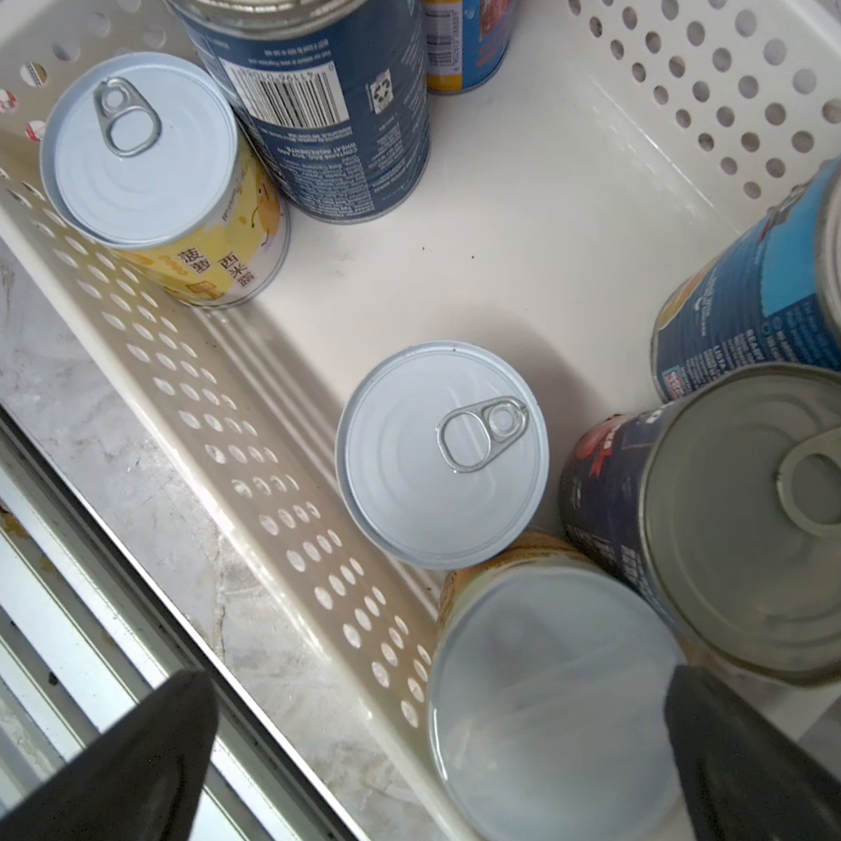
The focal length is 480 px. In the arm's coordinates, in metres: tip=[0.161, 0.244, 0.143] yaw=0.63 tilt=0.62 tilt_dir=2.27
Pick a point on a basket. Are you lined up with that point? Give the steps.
Basket: at (656, 112)
Where the gripper would land if lowered vertically: (454, 634)
Gap right in the picture ≈ 0.094 m
Gap up in the picture ≈ 0.206 m
Picture right, in the arm's axes = (cos(yaw), sin(yaw)) = (cos(0.63), sin(0.63)) = (0.808, 0.589)
Picture up, in the arm's axes = (-sin(yaw), cos(yaw)) = (-0.589, 0.808)
Move = gap right · picture right + gap up · picture up = 0.094 · (0.808, 0.589) + 0.206 · (-0.589, 0.808) = (-0.045, 0.222) m
Target = tip + move = (0.161, 0.244) + (-0.045, 0.222) = (0.116, 0.466) m
Distance to move = √((-0.045)² + 0.222²) = 0.227 m
Lined up (within 0.02 m)? 0.227 ≥ 0.02, so no
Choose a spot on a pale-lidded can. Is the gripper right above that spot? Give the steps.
Pale-lidded can: at (747, 500)
Where the gripper would land if lowered vertically: (454, 634)
Gap right in the picture ≈ 0.075 m
Gap up in the picture ≈ 0.036 m
Picture right, in the arm's axes = (cos(yaw), sin(yaw)) = (cos(0.63), sin(0.63)) = (0.808, 0.589)
Picture up, in the arm's axes = (-sin(yaw), cos(yaw)) = (-0.589, 0.808)
Move = gap right · picture right + gap up · picture up = 0.075 · (0.808, 0.589) + 0.036 · (-0.589, 0.808) = (0.039, 0.073) m
Target = tip + move = (0.161, 0.244) + (0.039, 0.073) = (0.200, 0.317) m
Distance to move = √(0.039² + 0.073²) = 0.083 m
Lined up (within 0.02 m)? 0.083 ≥ 0.02, so no
